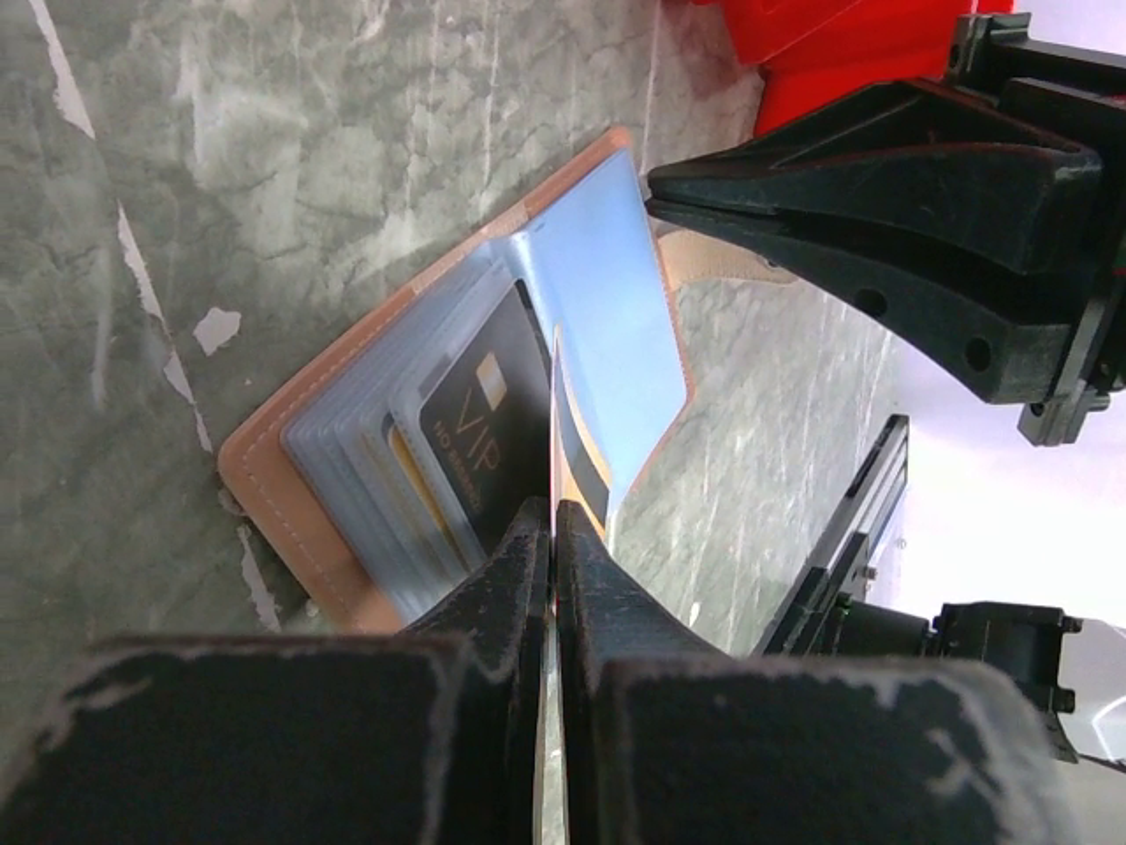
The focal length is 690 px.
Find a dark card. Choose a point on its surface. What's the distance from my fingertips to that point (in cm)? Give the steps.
Where the fingertips would meet: pixel (567, 514), depth: about 14.9 cm
Dark card: pixel (486, 414), depth: about 15.1 cm
Forward = object depth - fingertip depth = 15.1 - 14.9 = 0.2 cm
Right of the fingertips: about -1.8 cm
Down from the fingertips: about -2.1 cm
Straight-line distance = sqrt(forward^2 + right^2 + down^2) = sqrt(0.2^2 + (-1.8)^2 + (-2.1)^2) = 2.8 cm
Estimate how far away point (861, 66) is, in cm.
27.0
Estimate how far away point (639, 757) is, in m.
0.030
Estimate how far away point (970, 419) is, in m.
0.658
